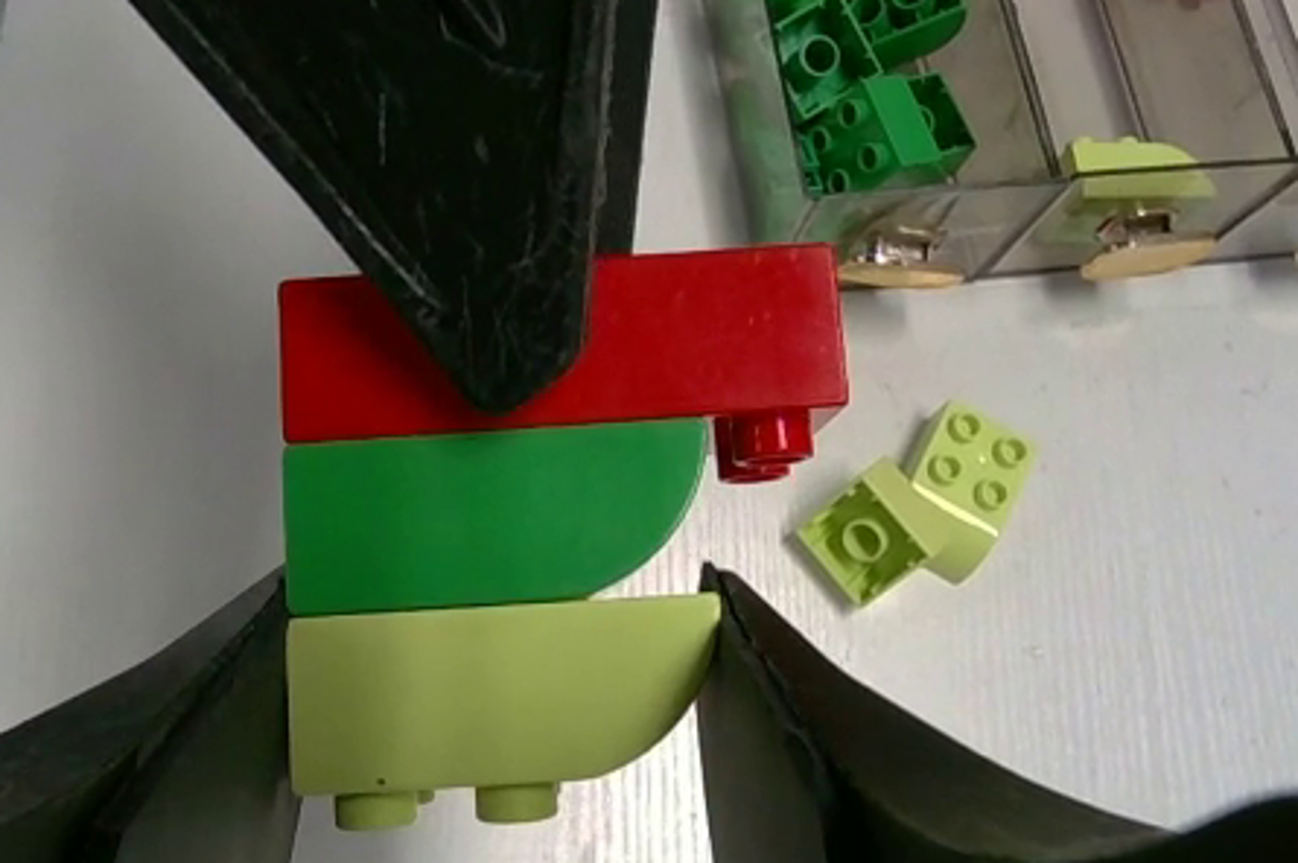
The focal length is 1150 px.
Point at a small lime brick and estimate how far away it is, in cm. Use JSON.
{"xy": [975, 465], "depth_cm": 35.7}
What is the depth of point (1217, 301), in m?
0.41
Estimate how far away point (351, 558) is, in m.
0.12
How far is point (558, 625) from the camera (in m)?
0.12
